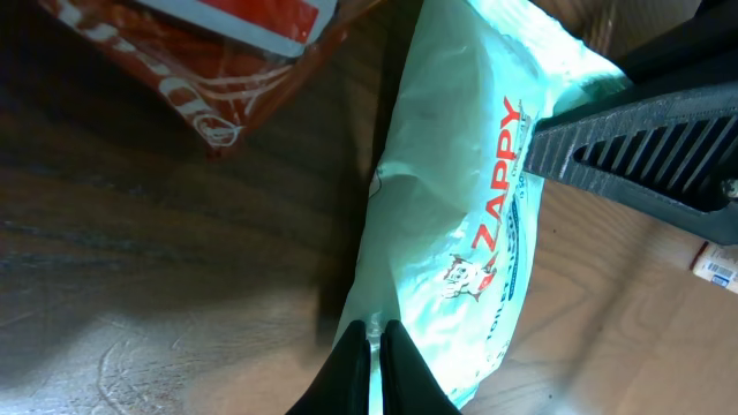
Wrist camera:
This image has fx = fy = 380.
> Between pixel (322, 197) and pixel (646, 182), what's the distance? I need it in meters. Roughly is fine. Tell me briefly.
Between pixel (322, 197) and pixel (646, 182), the distance is 0.10 m.
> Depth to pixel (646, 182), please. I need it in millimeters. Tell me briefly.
In this image, the depth of pixel (646, 182) is roughly 113 mm.
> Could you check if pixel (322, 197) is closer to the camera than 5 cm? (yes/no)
no
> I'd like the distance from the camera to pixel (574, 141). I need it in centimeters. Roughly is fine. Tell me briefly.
In this image, the depth of pixel (574, 141) is roughly 11 cm.
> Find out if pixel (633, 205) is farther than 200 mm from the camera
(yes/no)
no
